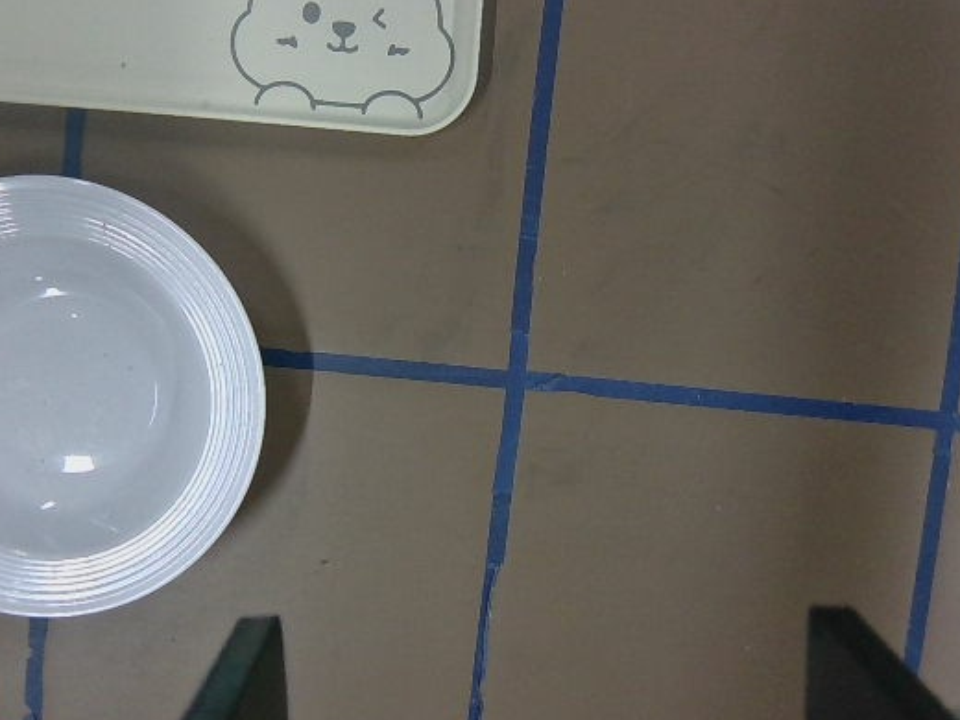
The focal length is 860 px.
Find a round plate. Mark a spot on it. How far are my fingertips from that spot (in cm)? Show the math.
Where the fingertips would meet: pixel (539, 630), depth ≈ 16.0 cm
Round plate: pixel (72, 408), depth ≈ 45.8 cm
Ahead = object depth − fingertip depth = 45.8 − 16.0 = 29.8 cm
Right of the fingertips ≈ -22.7 cm
Down from the fingertips ≈ -1.1 cm
Straight-line distance = √(ahead² + right² + down²) = √(29.8² + (-22.7)² + (-1.1)²) = 37.5 cm
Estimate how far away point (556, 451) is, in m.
0.469
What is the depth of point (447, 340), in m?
0.463
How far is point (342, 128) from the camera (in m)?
0.451
